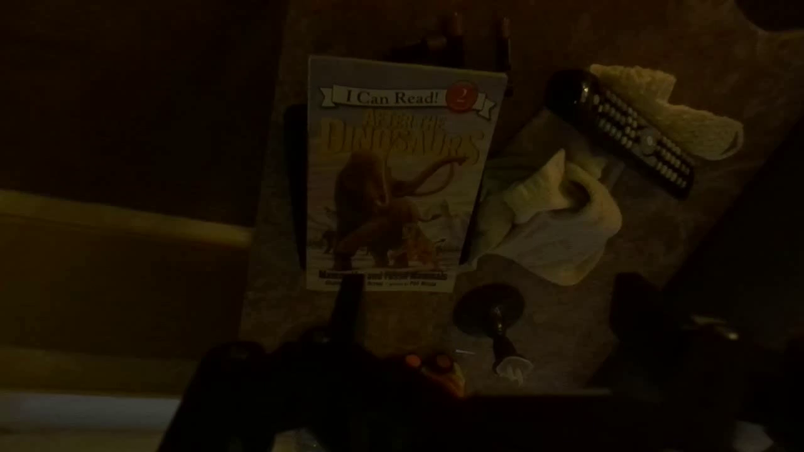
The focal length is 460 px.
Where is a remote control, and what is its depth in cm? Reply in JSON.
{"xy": [581, 101], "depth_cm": 39.0}
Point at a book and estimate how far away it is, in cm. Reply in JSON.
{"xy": [400, 117], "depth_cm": 37.2}
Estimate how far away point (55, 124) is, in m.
0.973
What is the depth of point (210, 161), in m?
1.065
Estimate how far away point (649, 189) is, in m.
0.520
